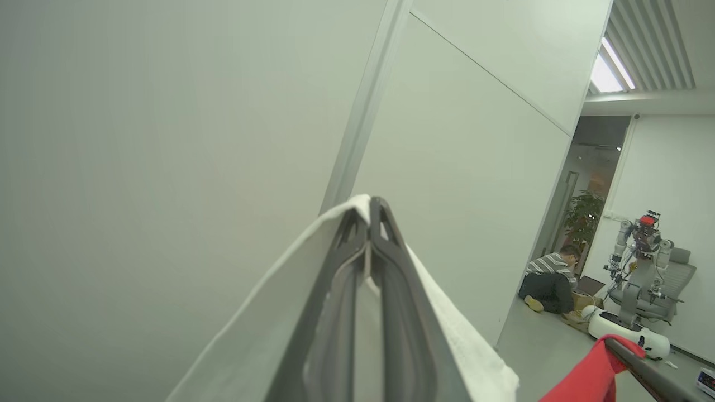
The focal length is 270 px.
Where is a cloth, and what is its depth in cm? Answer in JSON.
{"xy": [544, 286], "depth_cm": 252.4}
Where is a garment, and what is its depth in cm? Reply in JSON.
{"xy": [549, 264], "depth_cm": 263.0}
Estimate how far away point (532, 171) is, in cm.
93.0
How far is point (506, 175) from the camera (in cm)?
86.5
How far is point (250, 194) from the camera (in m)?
0.513
